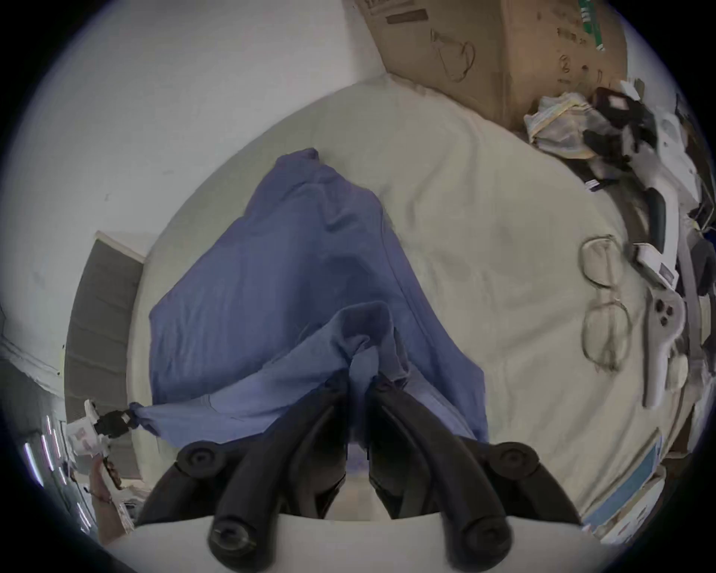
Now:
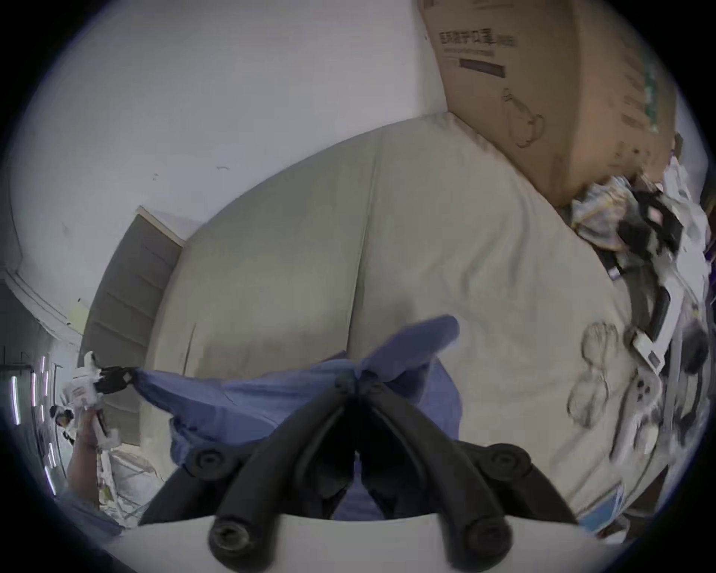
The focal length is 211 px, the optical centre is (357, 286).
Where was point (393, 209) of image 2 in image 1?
[327, 164]
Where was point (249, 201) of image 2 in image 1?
[197, 200]
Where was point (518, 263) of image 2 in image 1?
[474, 184]
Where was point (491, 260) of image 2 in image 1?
[440, 186]
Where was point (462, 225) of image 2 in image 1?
[402, 160]
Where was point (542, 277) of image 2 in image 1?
[508, 194]
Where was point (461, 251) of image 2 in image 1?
[403, 184]
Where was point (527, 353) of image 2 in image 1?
[509, 283]
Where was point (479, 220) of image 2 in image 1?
[421, 151]
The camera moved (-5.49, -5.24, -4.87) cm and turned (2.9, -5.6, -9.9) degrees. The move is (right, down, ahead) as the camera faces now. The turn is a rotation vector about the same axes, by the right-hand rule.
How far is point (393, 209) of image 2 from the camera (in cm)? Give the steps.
Match in image 1: (327, 164)
Lens distortion: too large to triangulate
Estimated depth ~ 39.3 cm
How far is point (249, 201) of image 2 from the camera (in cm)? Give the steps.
Match in image 1: (197, 200)
Lens distortion: too large to triangulate
Estimated depth ~ 72.9 cm
